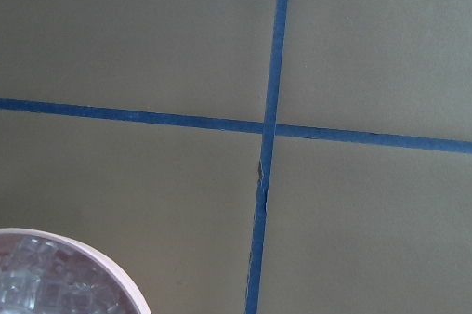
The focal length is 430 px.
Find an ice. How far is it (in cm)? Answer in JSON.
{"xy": [19, 285], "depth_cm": 31.5}
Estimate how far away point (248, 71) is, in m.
0.39
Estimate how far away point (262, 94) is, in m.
0.38
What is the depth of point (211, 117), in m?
0.38
